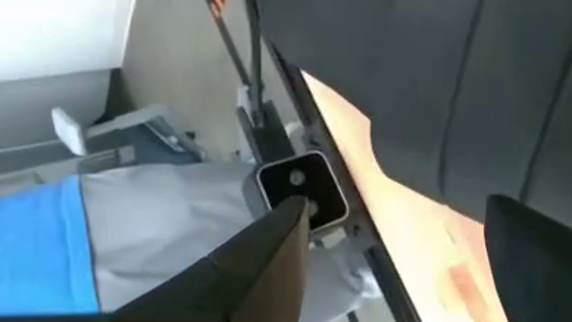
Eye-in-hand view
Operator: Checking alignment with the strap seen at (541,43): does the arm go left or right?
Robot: right
